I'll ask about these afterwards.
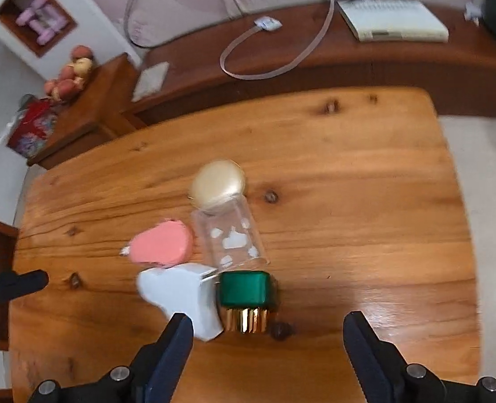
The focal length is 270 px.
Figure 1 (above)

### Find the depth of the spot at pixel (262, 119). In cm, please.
27.3

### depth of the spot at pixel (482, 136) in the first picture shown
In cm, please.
78.5

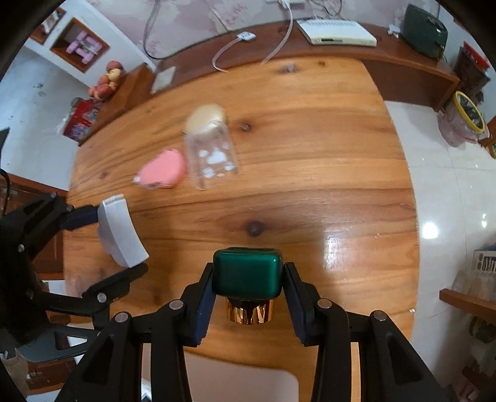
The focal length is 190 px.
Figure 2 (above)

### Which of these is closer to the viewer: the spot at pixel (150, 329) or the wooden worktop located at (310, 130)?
spot at pixel (150, 329)

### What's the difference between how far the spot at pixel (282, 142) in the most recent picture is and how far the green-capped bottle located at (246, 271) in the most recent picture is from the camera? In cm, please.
8.3

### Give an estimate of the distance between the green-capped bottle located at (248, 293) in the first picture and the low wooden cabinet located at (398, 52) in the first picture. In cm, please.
80.7

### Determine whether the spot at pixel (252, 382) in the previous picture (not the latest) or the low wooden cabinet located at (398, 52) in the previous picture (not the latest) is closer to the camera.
spot at pixel (252, 382) in the previous picture (not the latest)

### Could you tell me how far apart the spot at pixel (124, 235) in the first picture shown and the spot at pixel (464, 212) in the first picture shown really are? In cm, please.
32.7

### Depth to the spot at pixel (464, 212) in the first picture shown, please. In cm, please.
17.6

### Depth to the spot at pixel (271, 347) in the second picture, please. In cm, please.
15.1

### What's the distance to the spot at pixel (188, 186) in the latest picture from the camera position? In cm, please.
19.8

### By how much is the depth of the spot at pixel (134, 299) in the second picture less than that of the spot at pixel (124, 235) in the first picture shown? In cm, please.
7.2

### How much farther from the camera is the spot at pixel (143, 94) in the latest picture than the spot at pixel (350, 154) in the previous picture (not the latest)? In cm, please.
45.9

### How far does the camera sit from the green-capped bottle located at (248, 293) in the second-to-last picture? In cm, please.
17.0

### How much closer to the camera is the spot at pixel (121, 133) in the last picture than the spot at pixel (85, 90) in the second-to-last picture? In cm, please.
62.0

